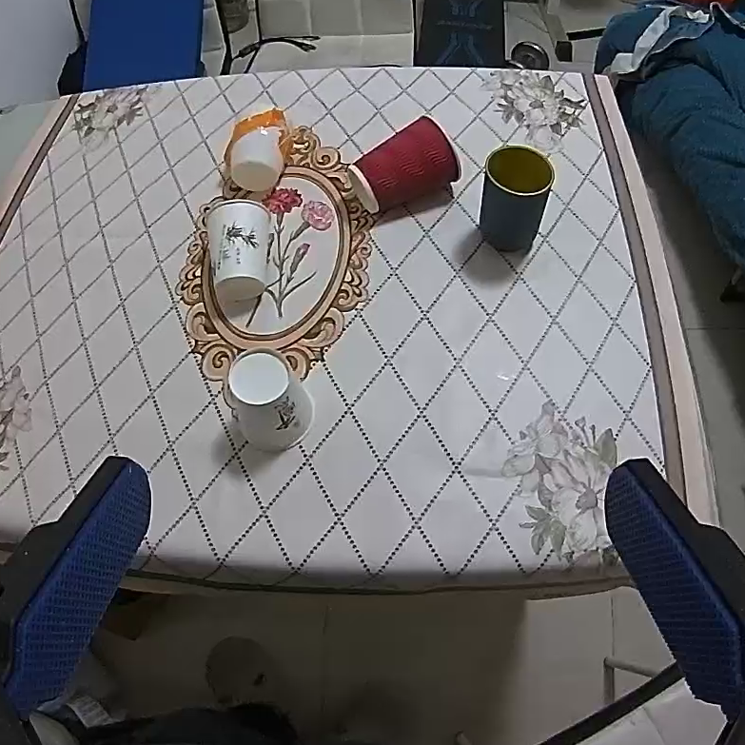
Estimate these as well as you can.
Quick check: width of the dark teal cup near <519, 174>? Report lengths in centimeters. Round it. It measures about 7 cm.
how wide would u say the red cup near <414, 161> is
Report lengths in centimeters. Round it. Approximately 8 cm.
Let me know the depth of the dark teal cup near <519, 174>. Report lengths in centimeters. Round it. Close to 62 cm.
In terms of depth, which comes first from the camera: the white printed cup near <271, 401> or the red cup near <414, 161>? The white printed cup is the nearer one.
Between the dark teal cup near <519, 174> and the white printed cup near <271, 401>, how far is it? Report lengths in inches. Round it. The distance is about 14 in.
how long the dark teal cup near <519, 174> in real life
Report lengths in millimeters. My estimate is 118 mm.
